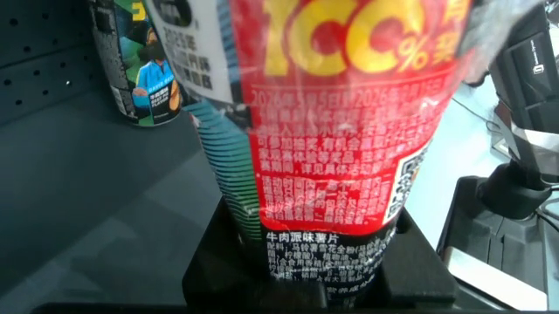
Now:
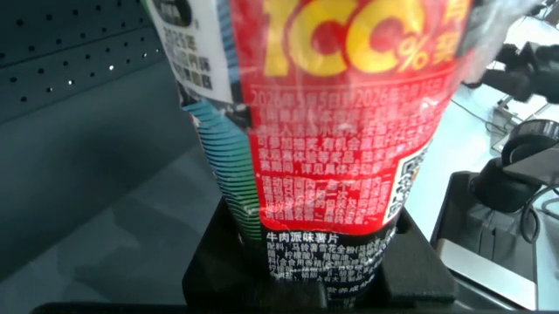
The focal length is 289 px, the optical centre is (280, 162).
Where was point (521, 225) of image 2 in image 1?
[531, 233]
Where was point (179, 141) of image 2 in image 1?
[184, 144]
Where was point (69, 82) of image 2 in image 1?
[71, 81]
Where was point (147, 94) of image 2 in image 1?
hidden
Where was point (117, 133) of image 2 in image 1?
[120, 134]
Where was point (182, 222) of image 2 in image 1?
[188, 230]
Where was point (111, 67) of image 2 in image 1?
hidden
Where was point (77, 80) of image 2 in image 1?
[79, 79]
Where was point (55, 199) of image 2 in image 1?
[56, 205]
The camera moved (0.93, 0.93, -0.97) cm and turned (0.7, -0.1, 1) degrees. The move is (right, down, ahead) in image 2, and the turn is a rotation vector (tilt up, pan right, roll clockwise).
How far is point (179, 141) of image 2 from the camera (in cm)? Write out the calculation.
In image 1: (184, 144)
Lens distortion: small
Without the rotation = (184, 144) rotated by (-0.7, 0.1, -1) degrees = (184, 149)
Shift in y = 149 - 141 = 8 px, too small to triangulate
Depth: about 31.9 cm
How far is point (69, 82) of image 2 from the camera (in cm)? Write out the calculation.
In image 1: (71, 81)
Lens distortion: small
Without the rotation = (71, 81) rotated by (-0.7, 0.1, -1) degrees = (71, 89)
Shift in y = 89 - 82 = 7 px, too small to triangulate
Depth: about 30.2 cm
